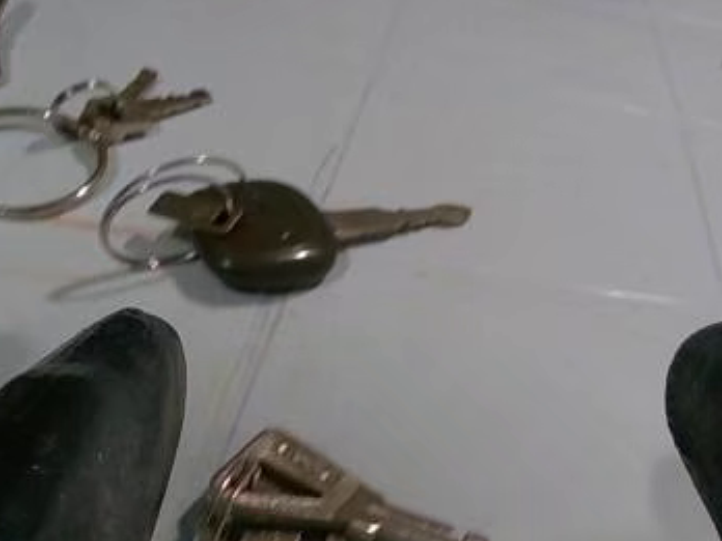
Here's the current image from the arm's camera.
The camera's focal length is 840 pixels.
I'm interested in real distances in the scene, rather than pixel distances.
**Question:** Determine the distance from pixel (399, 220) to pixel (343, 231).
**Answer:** Roughly 0.018 metres.

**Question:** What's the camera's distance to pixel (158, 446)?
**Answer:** Roughly 0.094 metres.

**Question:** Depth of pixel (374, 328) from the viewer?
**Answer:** Roughly 0.187 metres.

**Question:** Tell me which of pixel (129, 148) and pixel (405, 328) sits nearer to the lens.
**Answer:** Pixel (405, 328).

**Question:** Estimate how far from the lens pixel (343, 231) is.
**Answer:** Roughly 0.206 metres.

